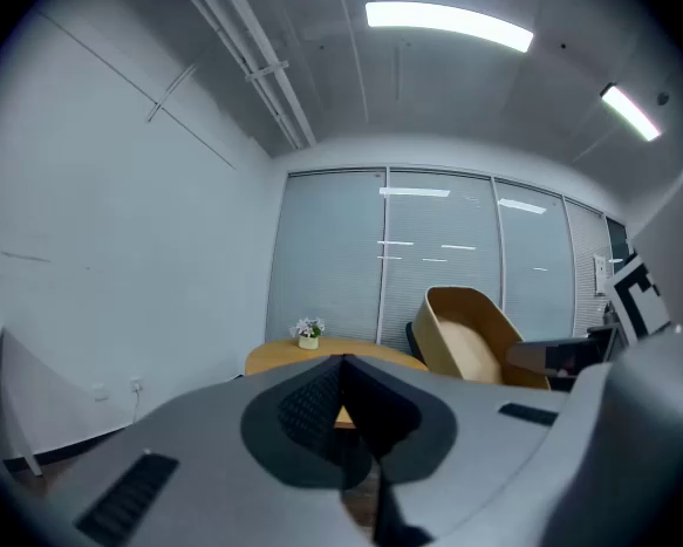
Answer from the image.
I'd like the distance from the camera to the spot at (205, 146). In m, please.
It's roughly 0.91 m from the lens.
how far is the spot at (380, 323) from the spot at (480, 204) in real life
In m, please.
Straight line: 1.42 m.
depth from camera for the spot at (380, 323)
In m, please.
About 1.36 m from the camera.
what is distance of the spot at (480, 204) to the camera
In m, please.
1.31 m, roughly.
